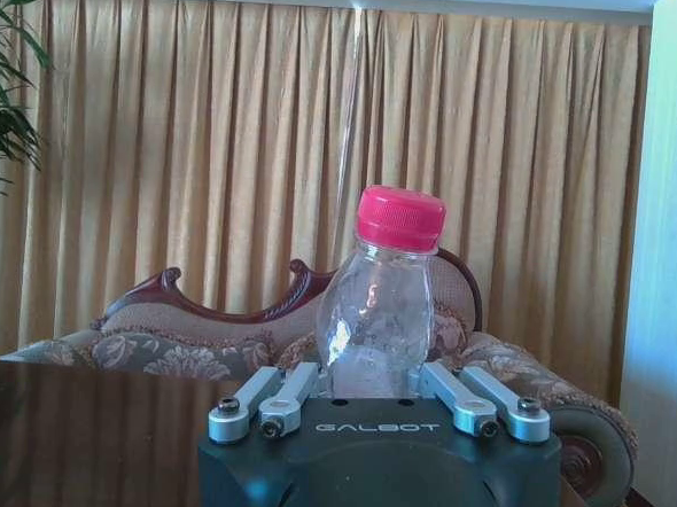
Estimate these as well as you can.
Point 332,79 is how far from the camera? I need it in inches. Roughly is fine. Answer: About 97 in.
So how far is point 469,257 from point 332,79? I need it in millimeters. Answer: It's about 1239 mm.
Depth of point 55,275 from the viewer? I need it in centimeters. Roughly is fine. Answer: Looks like 253 cm.
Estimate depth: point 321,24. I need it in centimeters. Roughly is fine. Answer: Looks like 246 cm.
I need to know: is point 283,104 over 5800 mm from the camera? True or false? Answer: False.
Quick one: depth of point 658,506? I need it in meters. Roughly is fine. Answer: Somewhere near 1.68 m.
